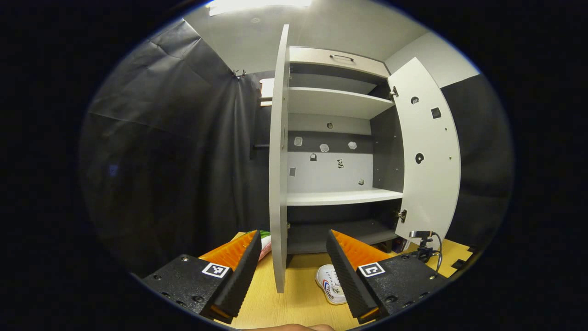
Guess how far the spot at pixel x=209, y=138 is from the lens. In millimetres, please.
710 millimetres
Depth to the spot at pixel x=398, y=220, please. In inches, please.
17.3 inches
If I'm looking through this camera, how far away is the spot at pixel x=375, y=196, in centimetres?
45.0 centimetres
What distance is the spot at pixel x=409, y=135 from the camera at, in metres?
0.408 metres
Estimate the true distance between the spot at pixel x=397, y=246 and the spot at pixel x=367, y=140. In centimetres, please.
61.8 centimetres
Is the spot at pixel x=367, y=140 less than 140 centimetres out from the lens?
yes
